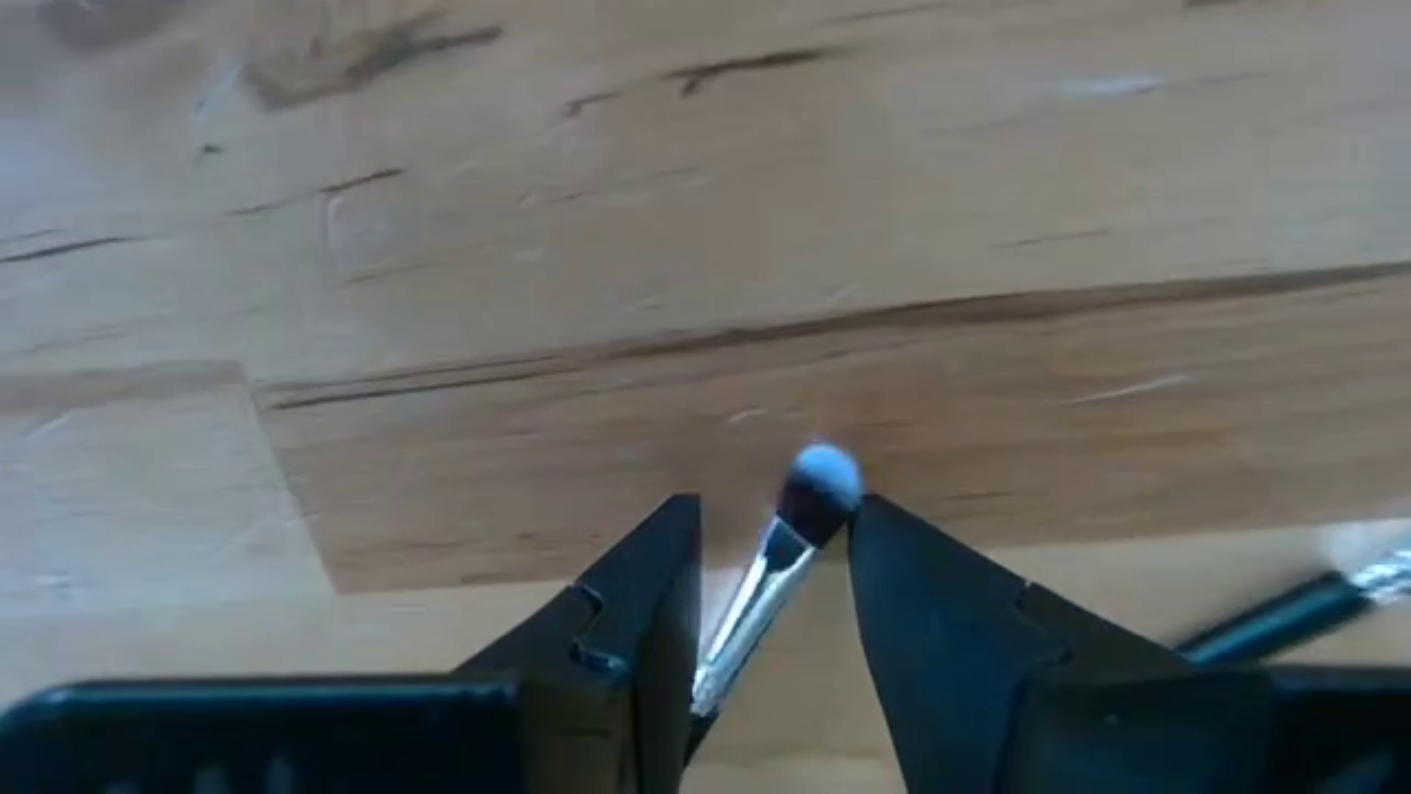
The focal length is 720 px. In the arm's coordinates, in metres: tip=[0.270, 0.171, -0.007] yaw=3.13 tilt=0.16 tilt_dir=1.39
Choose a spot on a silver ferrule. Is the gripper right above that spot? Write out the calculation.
Silver ferrule: pixel (785, 552)
Spot straight below the gripper: (785, 521)
Error right in the image ~ 0.000 m
Error up in the image ~ -0.006 m
Image right, in the arm's axes = (cos(yaw), sin(yaw)) = (cos(3.13), sin(3.13)) = (-1.000, 0.012)
Image up, in the arm's axes = (-sin(yaw), cos(yaw)) = (-0.012, -1.000)
Move = error right * image right + error up * image up = 0.000 * (-1.000, 0.012) + (-0.006) * (-0.012, -1.000) = (0.000, 0.006) m
New position = tip + move = (0.270, 0.171) + (0.000, 0.006) = (0.270, 0.177) m
Distance to move = sqrt(0.000**2 + 0.006**2) = 0.006 m
Lined up (within 0.02 m)? 0.006 < 0.02, so yes
